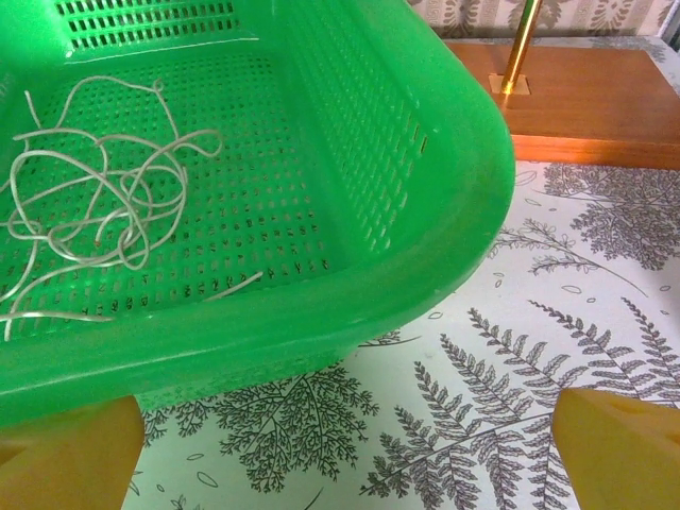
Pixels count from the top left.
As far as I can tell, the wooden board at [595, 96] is 27 centimetres from the camera.
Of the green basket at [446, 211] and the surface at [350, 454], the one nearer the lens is the green basket at [446, 211].
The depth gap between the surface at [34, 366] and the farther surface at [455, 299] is 12 centimetres.
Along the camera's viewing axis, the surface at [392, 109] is 15 centimetres out.
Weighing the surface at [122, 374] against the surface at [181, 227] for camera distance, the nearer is the surface at [122, 374].
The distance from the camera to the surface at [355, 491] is 14 centimetres.
